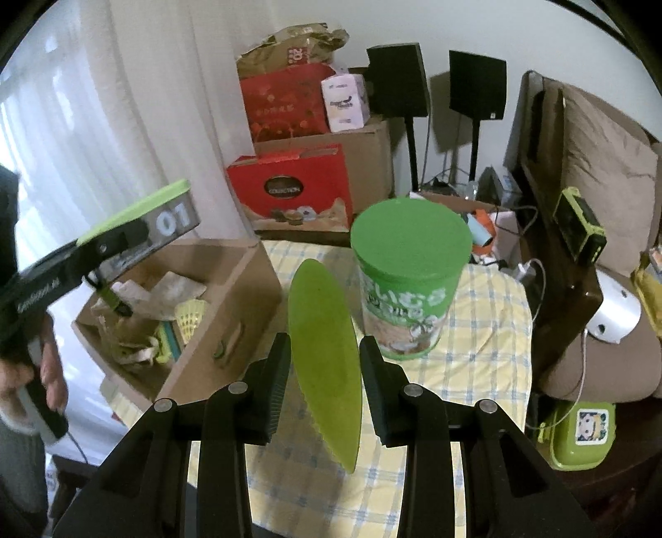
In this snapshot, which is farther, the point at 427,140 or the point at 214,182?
the point at 427,140

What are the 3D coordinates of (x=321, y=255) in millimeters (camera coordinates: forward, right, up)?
(404, -6, 30)

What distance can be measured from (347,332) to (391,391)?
0.05 meters

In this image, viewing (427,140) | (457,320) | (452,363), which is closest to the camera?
(452,363)

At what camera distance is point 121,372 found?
0.24 m

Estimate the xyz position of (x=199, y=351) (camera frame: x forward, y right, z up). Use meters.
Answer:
(0.217, -0.121, -0.075)

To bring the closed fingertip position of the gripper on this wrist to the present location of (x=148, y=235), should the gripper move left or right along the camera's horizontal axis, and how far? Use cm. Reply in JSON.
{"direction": "left", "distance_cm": 13.1}

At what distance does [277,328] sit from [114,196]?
43.3cm

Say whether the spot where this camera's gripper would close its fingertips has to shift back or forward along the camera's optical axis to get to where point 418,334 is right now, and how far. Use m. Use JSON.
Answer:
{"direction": "forward", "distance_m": 0.092}

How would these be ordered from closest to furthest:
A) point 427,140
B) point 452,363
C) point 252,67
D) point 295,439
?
point 295,439, point 452,363, point 252,67, point 427,140

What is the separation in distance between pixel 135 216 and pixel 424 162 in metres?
1.05

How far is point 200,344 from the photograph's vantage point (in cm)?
21.8

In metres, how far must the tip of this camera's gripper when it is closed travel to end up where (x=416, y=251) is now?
0.10

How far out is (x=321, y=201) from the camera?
0.66m

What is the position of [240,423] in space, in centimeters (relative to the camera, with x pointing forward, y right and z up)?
(6.4, -2.5, -4.5)

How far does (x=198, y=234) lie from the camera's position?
560mm

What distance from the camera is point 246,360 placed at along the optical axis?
0.29 meters

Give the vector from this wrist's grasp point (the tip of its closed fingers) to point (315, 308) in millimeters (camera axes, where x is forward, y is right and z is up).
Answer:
(1, -6, 19)

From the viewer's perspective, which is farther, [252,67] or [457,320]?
[252,67]

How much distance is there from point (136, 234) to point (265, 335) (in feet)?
0.71

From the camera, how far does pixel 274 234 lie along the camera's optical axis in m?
0.78

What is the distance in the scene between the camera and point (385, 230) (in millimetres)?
201

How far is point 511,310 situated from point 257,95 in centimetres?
75.4

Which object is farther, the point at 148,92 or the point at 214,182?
the point at 214,182

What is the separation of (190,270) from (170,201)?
266mm

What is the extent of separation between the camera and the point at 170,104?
36.7 cm

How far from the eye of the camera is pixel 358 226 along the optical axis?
8.28 inches
